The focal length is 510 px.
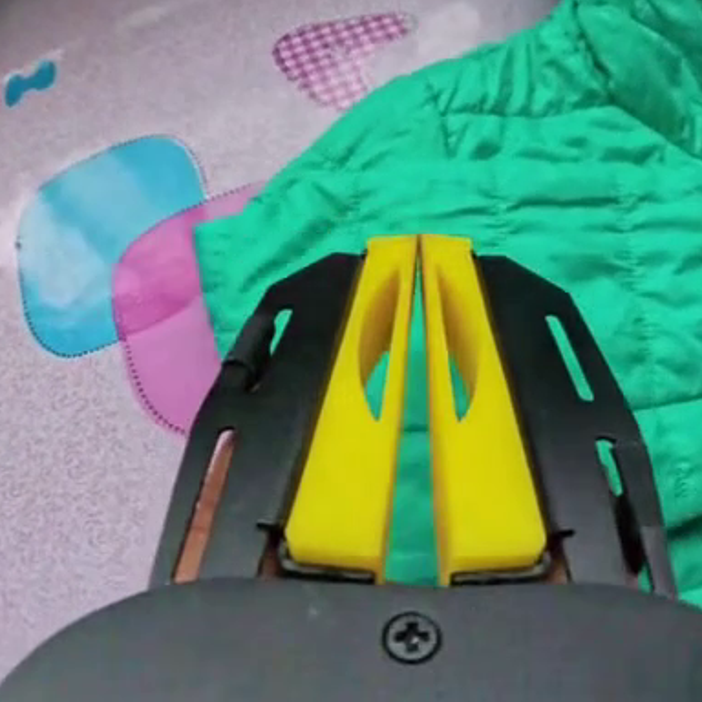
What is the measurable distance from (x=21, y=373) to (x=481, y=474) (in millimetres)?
277

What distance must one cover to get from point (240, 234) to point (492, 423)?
0.156 metres

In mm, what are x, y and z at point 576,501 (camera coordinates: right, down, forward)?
(32, 23, 69)

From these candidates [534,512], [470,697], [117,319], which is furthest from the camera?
[117,319]

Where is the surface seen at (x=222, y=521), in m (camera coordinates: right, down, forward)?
(-0.018, 0.025, 0.071)

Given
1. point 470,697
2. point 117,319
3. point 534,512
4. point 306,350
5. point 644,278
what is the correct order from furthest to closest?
1. point 117,319
2. point 644,278
3. point 306,350
4. point 534,512
5. point 470,697

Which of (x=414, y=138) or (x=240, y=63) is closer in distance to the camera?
(x=414, y=138)

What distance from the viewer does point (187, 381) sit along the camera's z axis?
25.1 cm

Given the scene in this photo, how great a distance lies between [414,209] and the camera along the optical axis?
20.5 centimetres

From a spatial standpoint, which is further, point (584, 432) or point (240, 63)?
point (240, 63)

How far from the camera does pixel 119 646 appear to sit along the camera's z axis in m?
0.053

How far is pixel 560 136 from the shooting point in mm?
227

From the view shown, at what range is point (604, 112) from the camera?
22.5cm

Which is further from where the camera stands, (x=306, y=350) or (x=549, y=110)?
(x=549, y=110)

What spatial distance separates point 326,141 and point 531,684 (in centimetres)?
23.1

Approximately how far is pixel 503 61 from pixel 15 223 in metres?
0.309

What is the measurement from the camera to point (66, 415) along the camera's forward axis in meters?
0.254

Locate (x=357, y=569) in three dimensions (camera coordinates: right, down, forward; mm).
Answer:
(0, 30, 68)

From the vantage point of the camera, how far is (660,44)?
212mm

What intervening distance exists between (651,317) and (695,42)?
0.169 metres

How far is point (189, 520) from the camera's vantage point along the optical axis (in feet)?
0.238

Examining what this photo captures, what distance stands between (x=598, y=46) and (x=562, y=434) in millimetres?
240

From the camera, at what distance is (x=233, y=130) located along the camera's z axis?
10.91 inches
